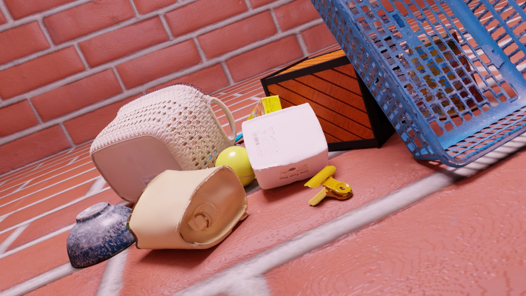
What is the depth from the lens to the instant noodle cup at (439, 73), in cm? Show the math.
Edges: (425, 39), (455, 116)
Real span across the line of sight: about 12.5 cm
Span in the image = sqrt((455 - 425)^2 + (116 - 39)^2) = 83 px
Focal length: about 380 px
Distance = focal length * real span / span in the image = 380 * 12.5 / 83 = 57.2 cm
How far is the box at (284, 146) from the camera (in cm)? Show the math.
Edges: (248, 158), (324, 134)
Real span across the line of sight: about 11.5 cm
Span in the image = sqrt((324 - 248)^2 + (158 - 134)^2) = 80 px
Distance = focal length * real span / span in the image = 380 * 11.5 / 80 = 54.6 cm
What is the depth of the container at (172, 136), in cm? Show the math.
Edges: (96, 168), (227, 107)
Real span across the line of sight: about 26.1 cm
Span in the image = sqrt((227 - 96)^2 + (168 - 107)^2) = 145 px
Distance = focal length * real span / span in the image = 380 * 26.1 / 145 = 68.4 cm
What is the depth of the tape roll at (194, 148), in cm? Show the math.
Edges: (194, 121), (194, 169)
Real span across the line of sight: about 10.7 cm
Span in the image = 169 - 121 = 48 px
Distance = focal length * real span / span in the image = 380 * 10.7 / 48 = 84.7 cm
